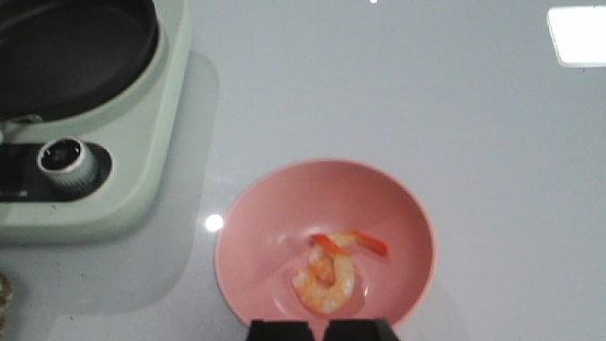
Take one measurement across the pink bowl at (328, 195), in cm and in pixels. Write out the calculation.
Actual size: about 13.4 cm
Edges: (217, 277), (430, 222)
Size in pixels = sqrt((430 - 217)^2 + (277 - 222)^2) = 220 px
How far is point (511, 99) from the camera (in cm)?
46.0
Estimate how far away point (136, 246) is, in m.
0.407
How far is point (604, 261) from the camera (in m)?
0.377
